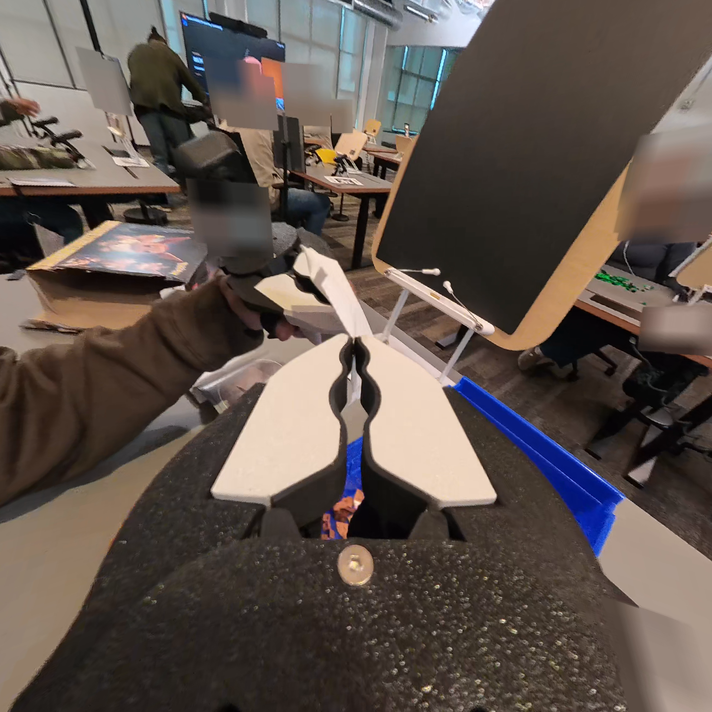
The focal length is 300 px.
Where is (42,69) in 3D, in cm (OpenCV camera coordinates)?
(-471.8, -430.5, 449.5)

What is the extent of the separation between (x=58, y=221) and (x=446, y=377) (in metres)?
2.316

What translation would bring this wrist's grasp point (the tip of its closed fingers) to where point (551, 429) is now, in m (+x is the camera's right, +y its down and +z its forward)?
(1.089, 0.417, 1.521)

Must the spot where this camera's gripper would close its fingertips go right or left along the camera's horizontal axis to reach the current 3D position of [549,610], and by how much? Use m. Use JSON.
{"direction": "right", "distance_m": 0.030}

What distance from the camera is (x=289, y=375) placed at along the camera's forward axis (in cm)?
10.0

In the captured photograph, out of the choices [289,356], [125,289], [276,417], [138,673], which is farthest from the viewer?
[125,289]

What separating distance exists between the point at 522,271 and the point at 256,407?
0.415 meters

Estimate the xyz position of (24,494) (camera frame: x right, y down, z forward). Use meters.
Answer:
(-0.341, 0.142, 0.307)

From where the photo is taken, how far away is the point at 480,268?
0.432 m

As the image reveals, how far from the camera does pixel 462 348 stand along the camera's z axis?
49.6 centimetres

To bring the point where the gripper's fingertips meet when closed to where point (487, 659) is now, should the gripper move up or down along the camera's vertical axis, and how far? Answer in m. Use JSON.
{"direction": "down", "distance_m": 0.050}

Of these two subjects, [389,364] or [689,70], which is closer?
[389,364]

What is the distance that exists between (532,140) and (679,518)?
6.155ft

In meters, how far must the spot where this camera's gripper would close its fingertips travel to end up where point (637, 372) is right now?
2.318

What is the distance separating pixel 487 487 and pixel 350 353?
0.069 metres

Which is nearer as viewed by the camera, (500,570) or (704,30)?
(500,570)

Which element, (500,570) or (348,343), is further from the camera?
(348,343)

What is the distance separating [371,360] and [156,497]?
72mm

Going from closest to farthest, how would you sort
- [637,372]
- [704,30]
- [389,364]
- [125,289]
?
[389,364], [704,30], [125,289], [637,372]

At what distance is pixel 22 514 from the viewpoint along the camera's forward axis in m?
0.313

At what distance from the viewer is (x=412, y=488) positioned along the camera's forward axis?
66 millimetres

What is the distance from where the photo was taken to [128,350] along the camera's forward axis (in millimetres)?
303

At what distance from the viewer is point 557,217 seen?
1.185 feet

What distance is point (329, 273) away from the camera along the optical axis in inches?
7.35

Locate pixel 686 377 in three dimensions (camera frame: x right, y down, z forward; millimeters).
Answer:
(1628, 107, 1473)

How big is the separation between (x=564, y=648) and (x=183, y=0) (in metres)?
8.093

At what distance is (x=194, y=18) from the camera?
4.268m
